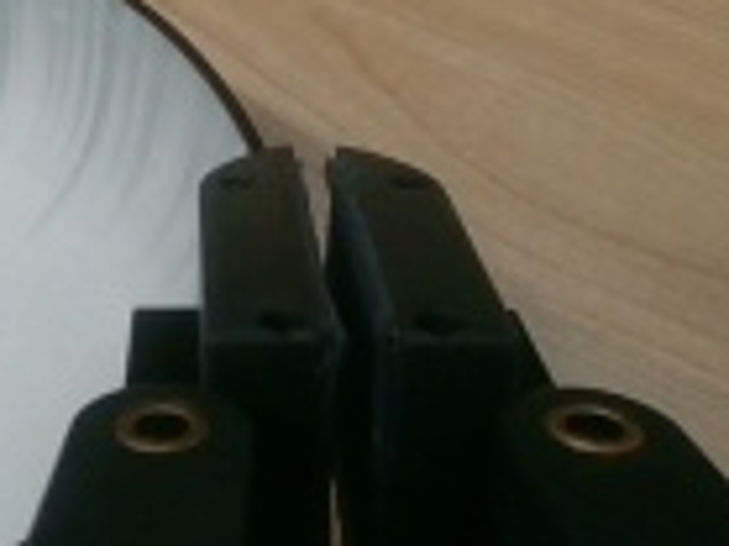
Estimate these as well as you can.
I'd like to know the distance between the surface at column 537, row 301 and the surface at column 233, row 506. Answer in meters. approximately 0.108 m
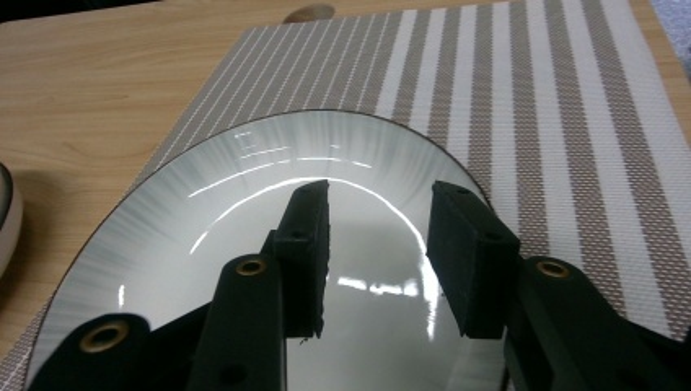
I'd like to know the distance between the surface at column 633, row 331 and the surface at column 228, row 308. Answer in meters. approximately 0.064 m
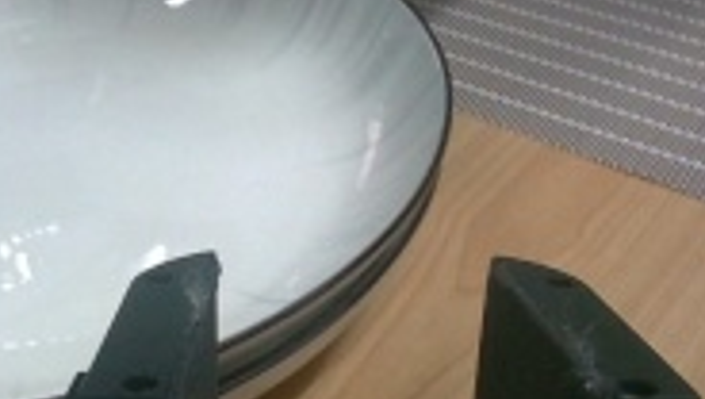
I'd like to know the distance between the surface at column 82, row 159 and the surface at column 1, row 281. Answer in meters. approximately 0.043 m
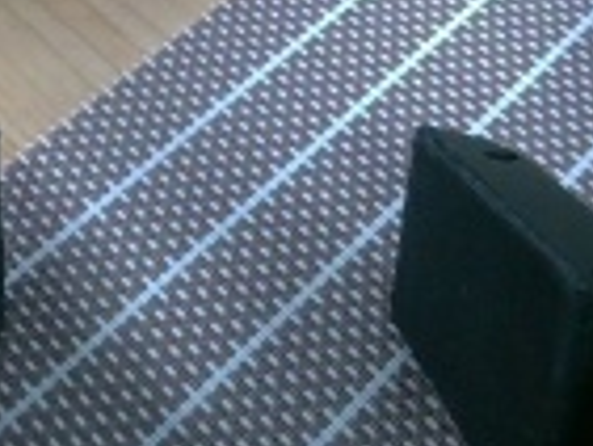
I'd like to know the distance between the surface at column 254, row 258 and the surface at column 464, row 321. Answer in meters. approximately 0.034 m
